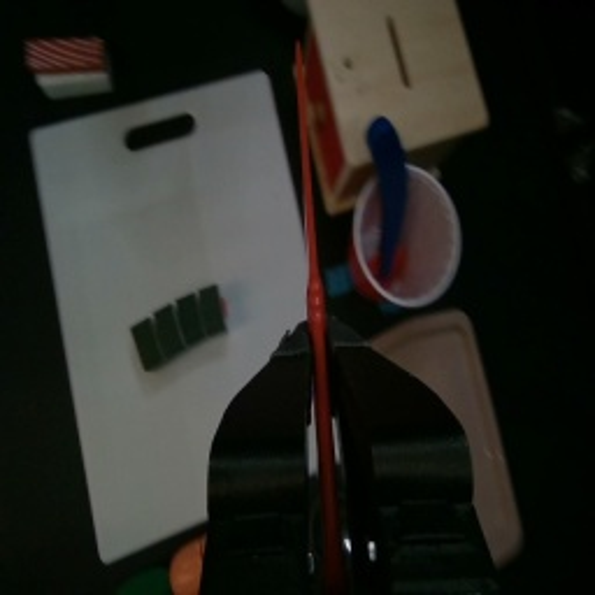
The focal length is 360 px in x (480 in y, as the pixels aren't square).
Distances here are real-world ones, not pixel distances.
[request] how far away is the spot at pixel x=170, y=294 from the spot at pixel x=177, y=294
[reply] 0.007 meters
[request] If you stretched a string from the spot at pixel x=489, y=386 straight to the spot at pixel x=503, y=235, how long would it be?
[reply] 0.140 meters
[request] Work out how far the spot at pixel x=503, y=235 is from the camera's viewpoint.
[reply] 0.444 meters
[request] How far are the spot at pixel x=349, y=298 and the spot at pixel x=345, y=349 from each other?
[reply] 0.305 meters
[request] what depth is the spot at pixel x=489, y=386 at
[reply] 0.421 meters
